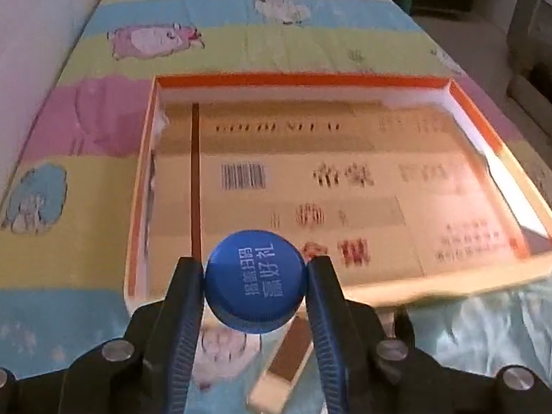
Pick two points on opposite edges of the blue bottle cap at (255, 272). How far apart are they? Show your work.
True span: about 3.0 cm
Opposite edges: (255, 230), (255, 333)
Span in the image = 333 - 230 = 103 px
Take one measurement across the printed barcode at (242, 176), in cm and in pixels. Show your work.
True span: about 3.1 cm
Opposite edges: (222, 176), (264, 176)
Span in the image = 264 - 222 = 42 px
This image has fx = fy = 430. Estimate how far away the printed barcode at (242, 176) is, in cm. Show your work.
Depth = focal length * true span / span in the image = 430 * 3.1 / 42 = 31.7 cm
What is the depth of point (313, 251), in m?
0.270
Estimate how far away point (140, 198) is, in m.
0.267
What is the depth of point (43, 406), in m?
0.065
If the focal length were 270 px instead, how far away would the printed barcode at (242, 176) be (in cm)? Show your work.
Depth = focal length * true span / span in the image = 270 * 3.1 / 42 = 19.9 cm
